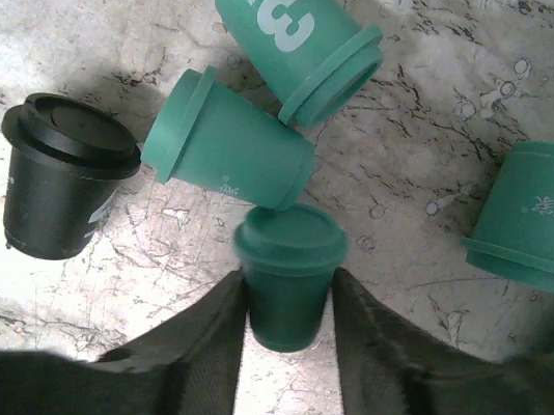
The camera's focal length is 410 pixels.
For a person standing opposite the camera and facing it, which side of the black capsule @ 60,177 is the teal capsule @ 288,255 on from their point of view, left or right? Left
If the black capsule @ 60,177 drifted to the left in the image, would it gain clearance from the teal capsule @ 288,255? Yes
Rotate this image 180 degrees: would the teal capsule @ 288,255 then appear lower than the black capsule @ 60,177? No
